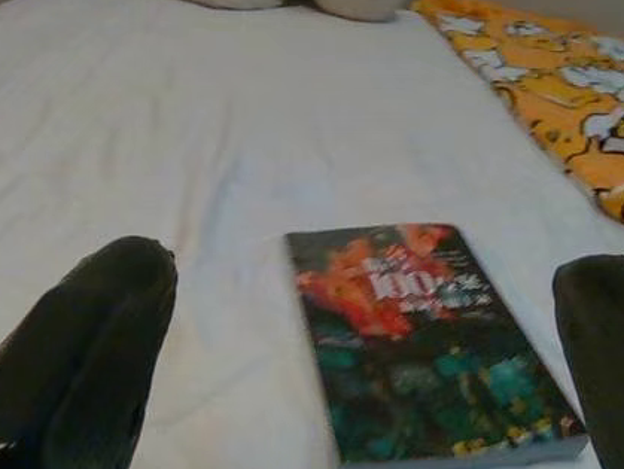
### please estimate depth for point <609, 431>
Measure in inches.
3.4

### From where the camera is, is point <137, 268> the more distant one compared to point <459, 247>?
nope

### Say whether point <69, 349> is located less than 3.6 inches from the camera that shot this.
yep

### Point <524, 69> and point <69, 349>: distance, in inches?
39.0

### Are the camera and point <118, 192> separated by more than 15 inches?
yep

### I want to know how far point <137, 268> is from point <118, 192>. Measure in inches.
17.4

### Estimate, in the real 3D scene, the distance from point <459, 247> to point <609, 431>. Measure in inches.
14.8

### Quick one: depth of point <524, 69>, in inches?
37.3

